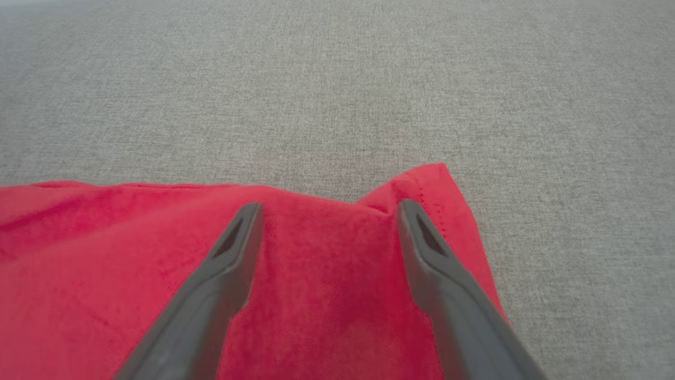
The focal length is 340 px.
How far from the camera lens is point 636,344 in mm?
114

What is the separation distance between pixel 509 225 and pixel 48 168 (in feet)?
0.71

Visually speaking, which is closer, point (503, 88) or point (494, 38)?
point (503, 88)

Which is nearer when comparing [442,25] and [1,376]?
[1,376]

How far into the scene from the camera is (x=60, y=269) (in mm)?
131

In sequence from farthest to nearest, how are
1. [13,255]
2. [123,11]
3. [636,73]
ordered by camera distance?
[123,11] → [636,73] → [13,255]

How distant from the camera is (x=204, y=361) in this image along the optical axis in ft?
0.22

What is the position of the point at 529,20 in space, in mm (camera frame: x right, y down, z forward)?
(123, -109, 215)

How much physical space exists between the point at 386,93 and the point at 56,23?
250 mm

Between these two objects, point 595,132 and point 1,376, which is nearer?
point 1,376

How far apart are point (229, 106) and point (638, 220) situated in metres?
0.20

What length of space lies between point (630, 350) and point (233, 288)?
0.14 meters

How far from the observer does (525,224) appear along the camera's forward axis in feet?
0.45

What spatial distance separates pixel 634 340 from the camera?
115 mm

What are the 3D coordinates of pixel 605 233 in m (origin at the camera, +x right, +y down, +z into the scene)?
(0.111, 0.018, 0.135)

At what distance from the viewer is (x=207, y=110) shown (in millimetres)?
179

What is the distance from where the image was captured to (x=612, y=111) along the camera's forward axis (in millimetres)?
170

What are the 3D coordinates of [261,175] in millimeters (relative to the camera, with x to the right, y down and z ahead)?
(-34, -7, 154)

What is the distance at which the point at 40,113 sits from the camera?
185mm

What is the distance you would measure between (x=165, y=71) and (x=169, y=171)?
0.08m

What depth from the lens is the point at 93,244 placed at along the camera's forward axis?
0.14 m

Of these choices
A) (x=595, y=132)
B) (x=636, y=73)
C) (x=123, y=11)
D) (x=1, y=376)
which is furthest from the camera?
(x=123, y=11)

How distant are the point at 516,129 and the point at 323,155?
0.10 metres
